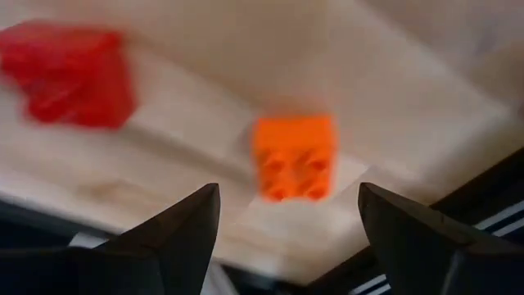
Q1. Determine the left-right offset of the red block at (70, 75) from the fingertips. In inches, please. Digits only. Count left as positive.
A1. 3.0

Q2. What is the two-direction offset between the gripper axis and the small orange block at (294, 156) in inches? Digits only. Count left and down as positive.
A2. [0.0, -0.6]

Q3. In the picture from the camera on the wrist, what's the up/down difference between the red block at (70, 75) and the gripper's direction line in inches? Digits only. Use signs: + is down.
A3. -1.9

